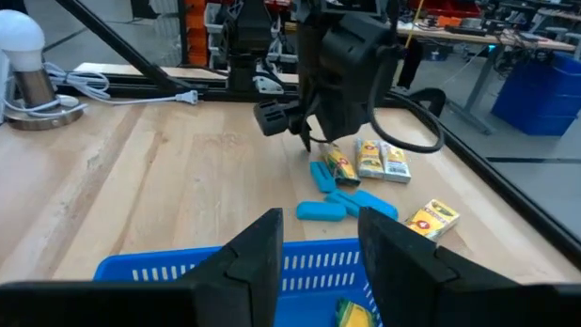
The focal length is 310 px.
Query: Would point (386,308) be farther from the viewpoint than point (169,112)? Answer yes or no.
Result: no
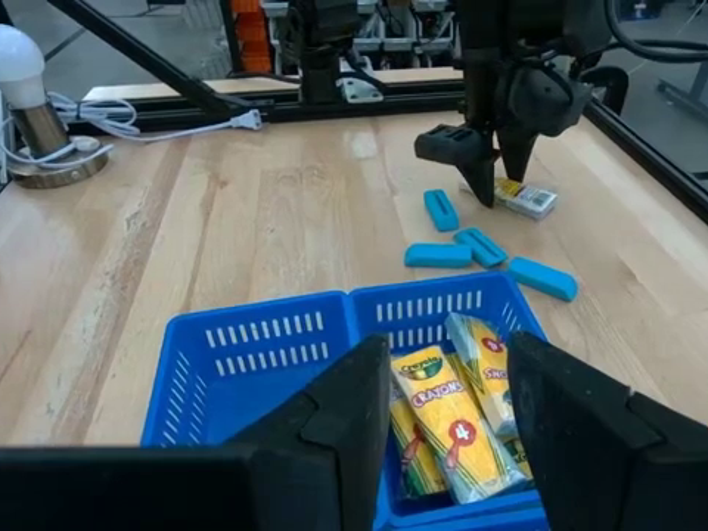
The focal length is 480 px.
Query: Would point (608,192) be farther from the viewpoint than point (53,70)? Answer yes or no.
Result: no
